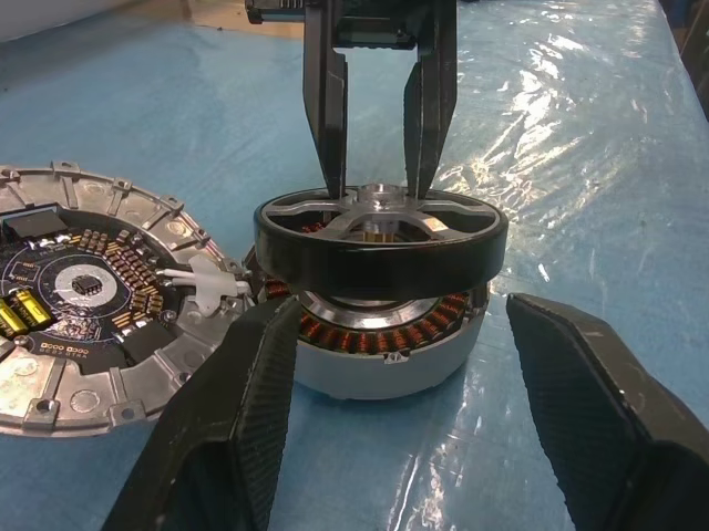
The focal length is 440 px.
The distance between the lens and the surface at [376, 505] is 140 mm.
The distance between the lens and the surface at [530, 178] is 271 mm.
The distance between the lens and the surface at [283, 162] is 304 mm.
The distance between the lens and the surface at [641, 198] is 253 mm.
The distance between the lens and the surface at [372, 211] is 156 mm.
